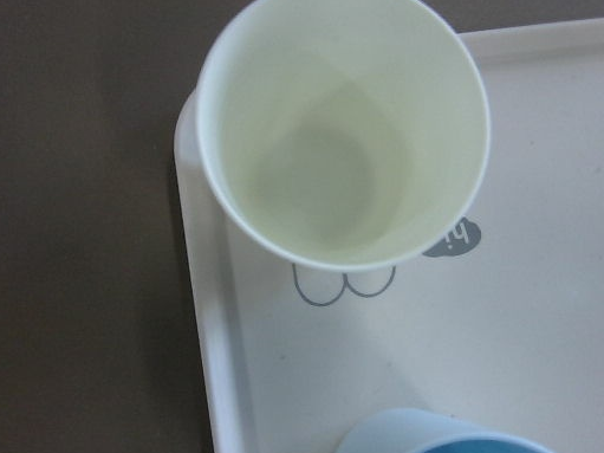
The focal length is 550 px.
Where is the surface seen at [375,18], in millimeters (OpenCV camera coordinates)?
(21, -59, 157)

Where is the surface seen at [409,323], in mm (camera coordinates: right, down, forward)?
(44, 39, 222)

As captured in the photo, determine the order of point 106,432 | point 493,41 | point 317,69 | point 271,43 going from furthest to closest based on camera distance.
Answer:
1. point 493,41
2. point 106,432
3. point 317,69
4. point 271,43

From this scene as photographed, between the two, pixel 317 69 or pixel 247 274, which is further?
pixel 247 274

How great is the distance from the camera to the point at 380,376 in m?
0.218

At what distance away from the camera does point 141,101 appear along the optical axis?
225 millimetres

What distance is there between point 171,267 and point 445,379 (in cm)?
11.8

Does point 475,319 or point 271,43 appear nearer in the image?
point 271,43

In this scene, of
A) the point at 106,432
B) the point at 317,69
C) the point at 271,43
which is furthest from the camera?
the point at 106,432

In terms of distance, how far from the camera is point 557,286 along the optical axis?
0.228 metres

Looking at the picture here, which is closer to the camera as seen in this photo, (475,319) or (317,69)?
(317,69)

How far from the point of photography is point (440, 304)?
22.3cm

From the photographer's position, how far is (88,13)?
22.7 cm

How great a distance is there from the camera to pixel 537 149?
0.233 m

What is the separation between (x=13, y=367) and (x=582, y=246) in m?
0.234

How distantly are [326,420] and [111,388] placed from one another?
0.084 m

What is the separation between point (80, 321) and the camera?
21.4 cm

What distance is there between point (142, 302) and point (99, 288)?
1.7 cm

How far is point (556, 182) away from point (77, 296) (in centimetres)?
20.1

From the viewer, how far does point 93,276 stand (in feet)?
0.708

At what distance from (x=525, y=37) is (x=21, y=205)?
8.62 inches

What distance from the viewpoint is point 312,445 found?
21.3cm

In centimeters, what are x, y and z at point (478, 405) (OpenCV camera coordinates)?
(7.1, 7.2, 22.0)
